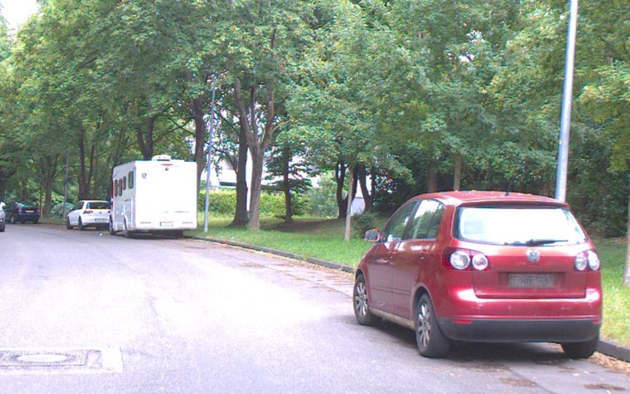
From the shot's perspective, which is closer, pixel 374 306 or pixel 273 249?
pixel 374 306

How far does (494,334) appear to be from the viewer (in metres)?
9.67

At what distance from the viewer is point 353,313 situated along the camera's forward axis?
13.8 meters

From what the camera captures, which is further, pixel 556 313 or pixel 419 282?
pixel 419 282

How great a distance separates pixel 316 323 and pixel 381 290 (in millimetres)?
953

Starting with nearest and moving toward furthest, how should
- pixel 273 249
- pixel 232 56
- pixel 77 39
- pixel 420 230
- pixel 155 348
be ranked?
pixel 155 348, pixel 420 230, pixel 273 249, pixel 232 56, pixel 77 39

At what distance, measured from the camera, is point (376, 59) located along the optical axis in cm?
2085

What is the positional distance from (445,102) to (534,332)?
42.9ft

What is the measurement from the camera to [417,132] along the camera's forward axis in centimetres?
2317

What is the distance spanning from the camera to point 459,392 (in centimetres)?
818

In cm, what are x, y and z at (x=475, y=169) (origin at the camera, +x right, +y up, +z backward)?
(639, 103, -4172)

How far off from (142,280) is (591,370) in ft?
34.1

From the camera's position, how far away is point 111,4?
38.9m

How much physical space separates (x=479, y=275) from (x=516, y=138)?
13.1 metres

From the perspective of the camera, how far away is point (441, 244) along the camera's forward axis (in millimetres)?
10144

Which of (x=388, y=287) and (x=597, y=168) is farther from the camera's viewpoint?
(x=597, y=168)

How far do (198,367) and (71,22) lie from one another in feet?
120

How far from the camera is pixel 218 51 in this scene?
33449mm

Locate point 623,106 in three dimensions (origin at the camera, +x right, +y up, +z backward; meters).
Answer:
(4.77, 1.34, -16.33)

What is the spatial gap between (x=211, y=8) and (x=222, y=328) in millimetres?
28657

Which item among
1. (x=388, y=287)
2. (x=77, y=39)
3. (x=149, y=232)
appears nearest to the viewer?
(x=388, y=287)

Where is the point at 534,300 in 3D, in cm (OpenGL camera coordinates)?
(201, -90, -962)

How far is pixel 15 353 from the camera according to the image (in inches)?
372
